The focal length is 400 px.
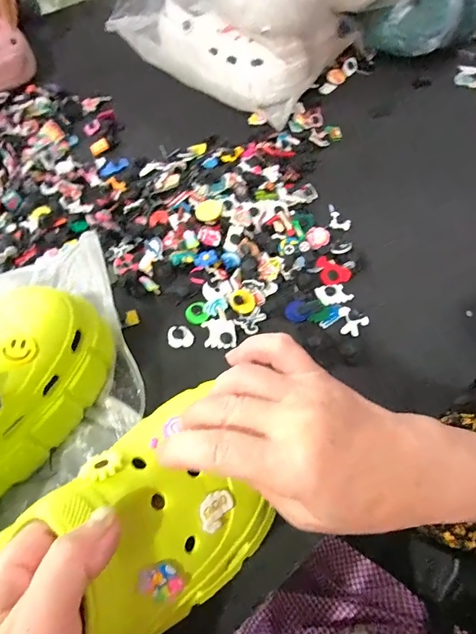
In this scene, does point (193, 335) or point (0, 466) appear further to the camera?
point (193, 335)

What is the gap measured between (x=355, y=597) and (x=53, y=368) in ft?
1.457

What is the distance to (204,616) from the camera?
0.301 metres

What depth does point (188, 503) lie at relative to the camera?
0.749 ft

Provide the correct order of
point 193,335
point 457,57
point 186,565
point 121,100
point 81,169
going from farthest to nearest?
point 121,100 > point 457,57 > point 81,169 > point 193,335 > point 186,565

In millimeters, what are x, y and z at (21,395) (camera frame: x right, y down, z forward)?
(-150, 54, 276)

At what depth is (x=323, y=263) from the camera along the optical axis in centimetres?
42.2

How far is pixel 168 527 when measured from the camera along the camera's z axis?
0.219 meters

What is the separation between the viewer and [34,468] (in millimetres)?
318

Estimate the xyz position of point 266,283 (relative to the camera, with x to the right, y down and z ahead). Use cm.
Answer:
(3.0, -3.5, 41.9)

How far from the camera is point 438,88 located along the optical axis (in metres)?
0.692

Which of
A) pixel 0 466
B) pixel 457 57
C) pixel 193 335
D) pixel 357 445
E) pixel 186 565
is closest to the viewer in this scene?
pixel 357 445

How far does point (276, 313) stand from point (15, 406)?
23.8 centimetres

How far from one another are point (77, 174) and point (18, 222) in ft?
0.335

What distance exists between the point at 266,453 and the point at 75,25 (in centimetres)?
102.6

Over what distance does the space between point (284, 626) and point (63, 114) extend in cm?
76.3

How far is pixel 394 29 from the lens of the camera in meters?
0.571

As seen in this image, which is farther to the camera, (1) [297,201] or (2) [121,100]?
(2) [121,100]

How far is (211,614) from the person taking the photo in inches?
11.94

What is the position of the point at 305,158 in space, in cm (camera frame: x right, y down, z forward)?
(8.8, -20.8, 52.3)

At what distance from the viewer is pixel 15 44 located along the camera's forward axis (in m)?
0.614

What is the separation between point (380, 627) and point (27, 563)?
418mm

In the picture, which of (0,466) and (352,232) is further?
(352,232)
